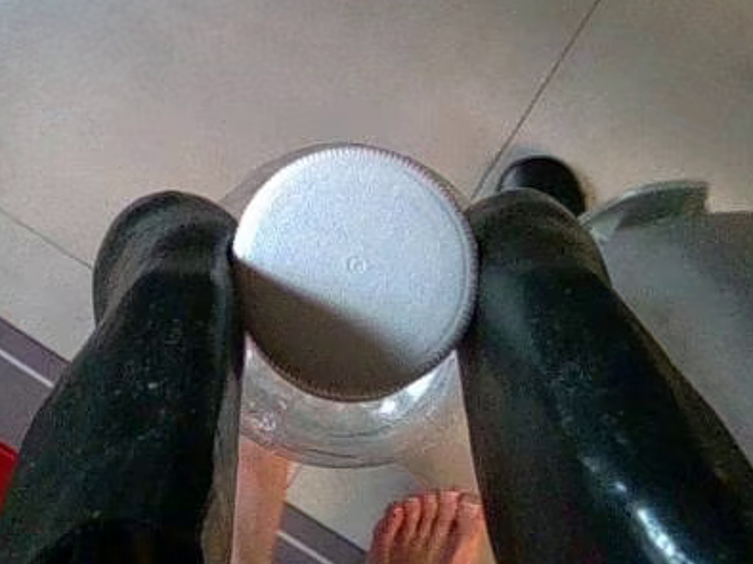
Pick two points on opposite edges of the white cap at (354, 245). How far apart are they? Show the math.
Physical size ≈ 2.8 cm
Endpoints: (354, 148), (354, 398)
Apparent size = 398 - 148 = 250 px
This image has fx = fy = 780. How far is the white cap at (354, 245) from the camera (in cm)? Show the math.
Distance = focal length · physical size / apparent size = 780 · 2.8 / 250 = 8.7 cm
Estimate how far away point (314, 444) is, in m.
0.120
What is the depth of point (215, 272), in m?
0.079
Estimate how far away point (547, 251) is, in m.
0.081
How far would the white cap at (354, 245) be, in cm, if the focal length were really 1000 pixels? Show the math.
Distance = focal length · physical size / apparent size = 1000 · 2.8 / 250 = 11.2 cm
